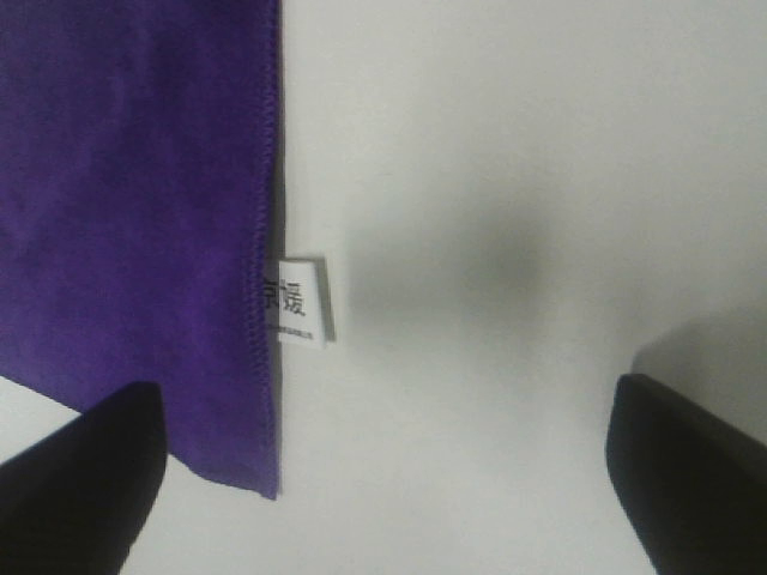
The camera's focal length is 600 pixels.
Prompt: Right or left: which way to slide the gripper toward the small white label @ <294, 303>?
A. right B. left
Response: B

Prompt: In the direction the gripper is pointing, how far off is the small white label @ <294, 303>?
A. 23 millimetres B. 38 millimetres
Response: B

